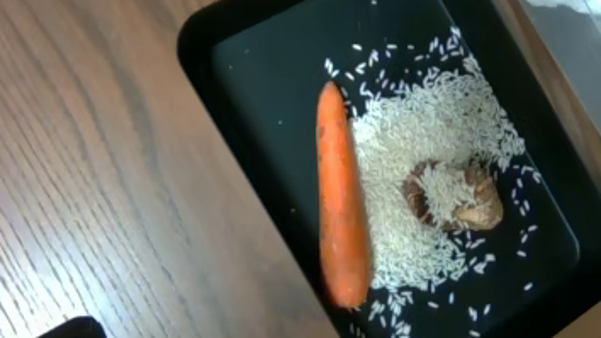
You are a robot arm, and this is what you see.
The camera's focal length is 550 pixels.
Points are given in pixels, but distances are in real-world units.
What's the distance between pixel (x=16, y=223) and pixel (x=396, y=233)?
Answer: 22.2 cm
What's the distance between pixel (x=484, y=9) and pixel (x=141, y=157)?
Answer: 23.4 cm
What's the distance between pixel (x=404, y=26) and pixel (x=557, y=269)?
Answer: 19.7 cm
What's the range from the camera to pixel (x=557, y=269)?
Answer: 36.4 cm
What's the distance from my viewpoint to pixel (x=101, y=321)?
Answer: 33.7 cm
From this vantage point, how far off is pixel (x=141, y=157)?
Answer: 34.4 cm
